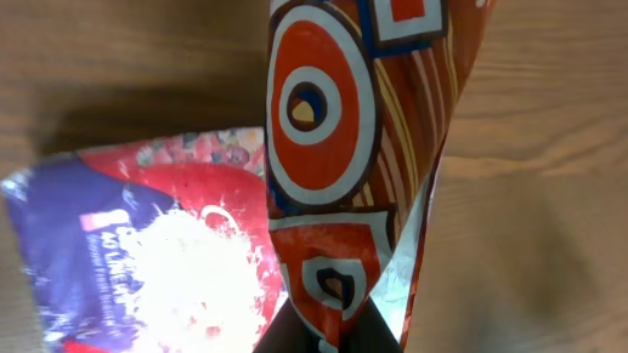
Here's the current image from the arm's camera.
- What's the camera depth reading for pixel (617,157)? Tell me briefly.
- Roughly 35.0 cm from the viewpoint.
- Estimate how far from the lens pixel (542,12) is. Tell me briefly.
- 29.0 cm from the camera.
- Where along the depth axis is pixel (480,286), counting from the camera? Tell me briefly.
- Somewhere near 31.4 cm.
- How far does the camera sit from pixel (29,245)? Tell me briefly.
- 15.2 cm.
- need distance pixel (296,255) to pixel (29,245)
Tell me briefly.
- About 13.7 cm, straight-line.
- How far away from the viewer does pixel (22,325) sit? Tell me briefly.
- Estimated at 20.5 cm.
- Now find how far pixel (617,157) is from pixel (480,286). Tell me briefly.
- Around 18.4 cm, point to point.
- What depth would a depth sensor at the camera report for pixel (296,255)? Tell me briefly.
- Pixel (296,255) sits about 6.5 cm away.
